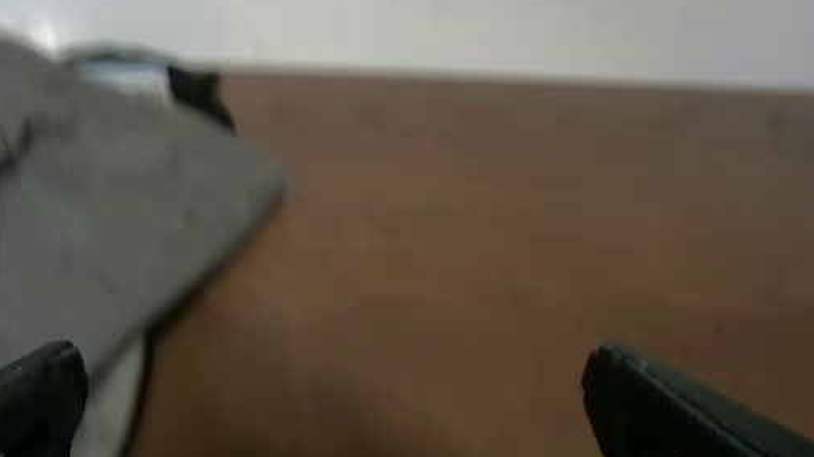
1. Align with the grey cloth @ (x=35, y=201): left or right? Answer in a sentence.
The lateral correction needed for the grey cloth @ (x=35, y=201) is to the left.
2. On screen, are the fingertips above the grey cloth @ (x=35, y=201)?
No.
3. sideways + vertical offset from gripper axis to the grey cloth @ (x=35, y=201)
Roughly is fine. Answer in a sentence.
To line the gripper up with the grey cloth @ (x=35, y=201) in its own frame, it should move 18 cm left and 8 cm down.
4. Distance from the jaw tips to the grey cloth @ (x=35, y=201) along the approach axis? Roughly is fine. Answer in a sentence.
To be level with the grey cloth @ (x=35, y=201), the gripper must still advance 21 cm.
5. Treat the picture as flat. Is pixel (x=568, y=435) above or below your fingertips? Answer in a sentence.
In the picture, pixel (x=568, y=435) is below the fingertips.
